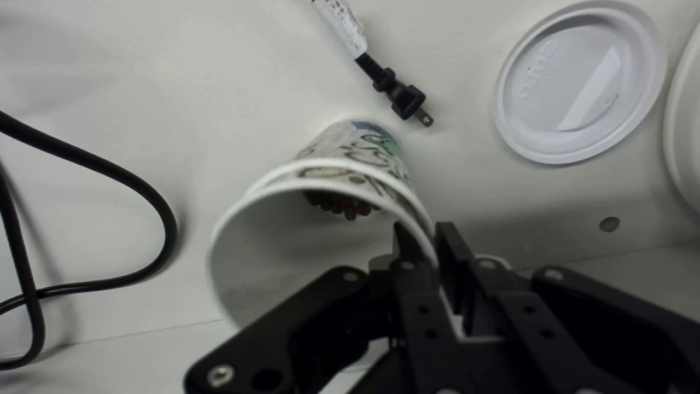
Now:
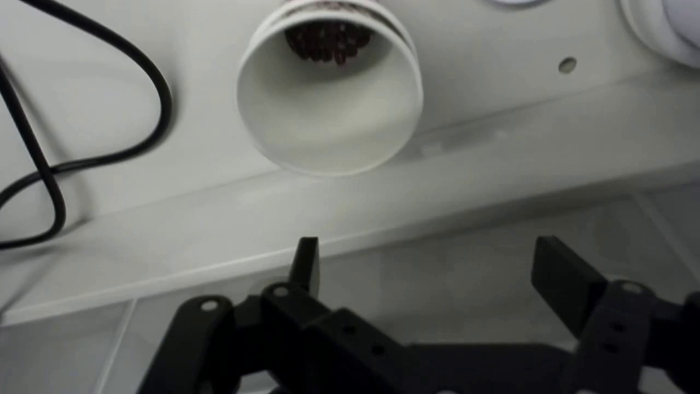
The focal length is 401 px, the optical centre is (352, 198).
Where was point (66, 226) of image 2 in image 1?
[44, 352]
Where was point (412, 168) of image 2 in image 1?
hidden
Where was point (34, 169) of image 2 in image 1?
[19, 293]
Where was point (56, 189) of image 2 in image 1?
[38, 314]
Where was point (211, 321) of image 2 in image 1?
on the gripper
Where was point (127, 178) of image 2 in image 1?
[118, 305]
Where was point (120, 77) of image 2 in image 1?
[127, 206]
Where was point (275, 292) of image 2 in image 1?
on the gripper
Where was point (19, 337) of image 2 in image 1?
out of view
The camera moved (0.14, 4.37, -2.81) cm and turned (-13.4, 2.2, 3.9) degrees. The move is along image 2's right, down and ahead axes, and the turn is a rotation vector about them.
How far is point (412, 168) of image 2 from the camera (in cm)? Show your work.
In image 1: hidden, so can't triangulate
Depth by eye: about 33.6 cm
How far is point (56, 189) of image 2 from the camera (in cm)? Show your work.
In image 1: (38, 314)
Lens distortion: small
Without the rotation = (38, 314) rotated by (13.4, -2.2, -3.9) degrees = (33, 240)
Parallax in y = 240 - 189 = 51 px
Pixels from centre = 240 - 198 = 42 px
Depth = (focal length * move down - pixels from centre * move ahead) / parallax = (401 * 4.37 - 42 * (-2.81)) / 51 = (1752.37 - (-118.02)) / 51 = 1870.39 / 51 = 36.7 cm
